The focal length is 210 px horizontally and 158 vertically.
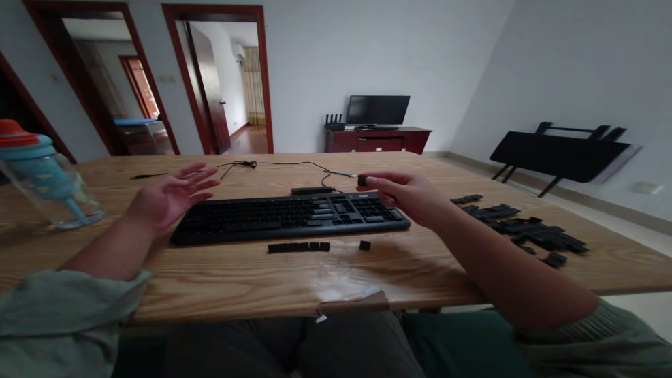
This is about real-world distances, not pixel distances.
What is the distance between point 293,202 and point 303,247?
13.8 centimetres

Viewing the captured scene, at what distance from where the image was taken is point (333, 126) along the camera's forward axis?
245.9 cm

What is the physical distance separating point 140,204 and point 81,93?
3.05 m

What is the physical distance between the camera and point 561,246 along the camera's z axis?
1.388 ft

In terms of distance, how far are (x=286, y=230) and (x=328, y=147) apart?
7.830ft

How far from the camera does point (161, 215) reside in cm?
26.5

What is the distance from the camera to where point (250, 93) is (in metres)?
5.13

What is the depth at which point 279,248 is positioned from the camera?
1.076 feet

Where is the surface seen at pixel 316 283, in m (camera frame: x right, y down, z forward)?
(-0.029, 0.164, 0.282)

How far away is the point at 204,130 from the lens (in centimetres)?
232.1

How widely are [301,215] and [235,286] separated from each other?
185mm

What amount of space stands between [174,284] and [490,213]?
1.923ft

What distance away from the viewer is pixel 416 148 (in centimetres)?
266.8

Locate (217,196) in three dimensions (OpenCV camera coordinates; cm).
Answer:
(-28.9, 2.3, 46.8)

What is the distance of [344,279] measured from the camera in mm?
297

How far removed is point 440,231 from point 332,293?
173mm

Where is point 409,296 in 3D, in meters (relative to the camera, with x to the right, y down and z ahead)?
(0.086, 0.175, 0.288)

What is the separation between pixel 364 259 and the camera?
13.26 inches
